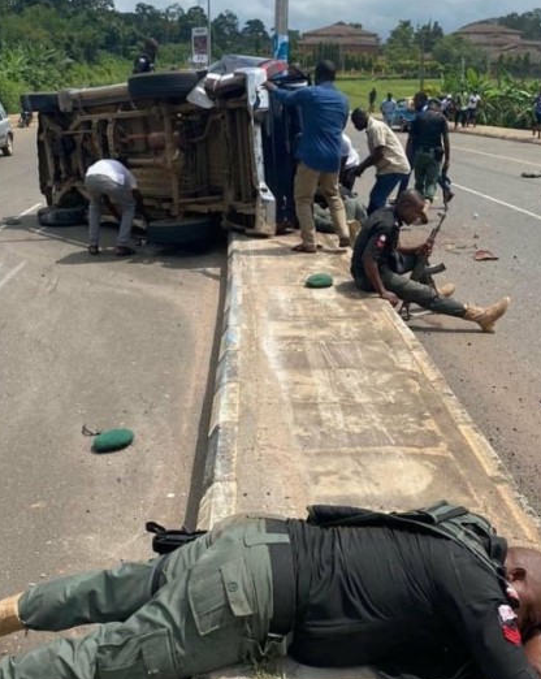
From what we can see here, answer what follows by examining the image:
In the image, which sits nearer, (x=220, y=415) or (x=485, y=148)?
(x=220, y=415)

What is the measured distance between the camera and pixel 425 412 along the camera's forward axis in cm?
522

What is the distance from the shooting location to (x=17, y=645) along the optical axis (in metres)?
3.45

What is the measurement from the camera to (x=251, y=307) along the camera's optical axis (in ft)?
24.8

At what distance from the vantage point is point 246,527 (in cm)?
299

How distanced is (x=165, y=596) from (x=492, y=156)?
888 inches

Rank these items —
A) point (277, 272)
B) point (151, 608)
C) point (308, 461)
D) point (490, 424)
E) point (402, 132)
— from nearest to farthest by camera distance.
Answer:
point (151, 608)
point (308, 461)
point (490, 424)
point (277, 272)
point (402, 132)

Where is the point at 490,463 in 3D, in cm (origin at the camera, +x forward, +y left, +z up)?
(449, -119, -67)

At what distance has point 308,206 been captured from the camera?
950 centimetres

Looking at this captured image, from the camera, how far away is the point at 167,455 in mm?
5220

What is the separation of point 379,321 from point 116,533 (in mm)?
3483

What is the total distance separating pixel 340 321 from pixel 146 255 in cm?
435

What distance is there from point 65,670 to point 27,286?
6979 millimetres

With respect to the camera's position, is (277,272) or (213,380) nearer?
(213,380)

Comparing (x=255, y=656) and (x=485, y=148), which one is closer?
(x=255, y=656)

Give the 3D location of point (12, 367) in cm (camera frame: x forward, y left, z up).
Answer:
(679, 211, -23)

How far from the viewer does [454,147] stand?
27.1 metres

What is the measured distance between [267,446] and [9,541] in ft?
4.82

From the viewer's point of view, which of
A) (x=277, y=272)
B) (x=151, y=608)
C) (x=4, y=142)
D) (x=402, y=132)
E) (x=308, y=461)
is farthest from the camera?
(x=402, y=132)

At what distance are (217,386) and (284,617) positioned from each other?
10.0ft

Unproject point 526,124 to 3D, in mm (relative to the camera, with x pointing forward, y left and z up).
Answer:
(35400, -10785, 9079)

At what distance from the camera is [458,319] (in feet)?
25.7

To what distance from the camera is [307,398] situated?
18.0 ft
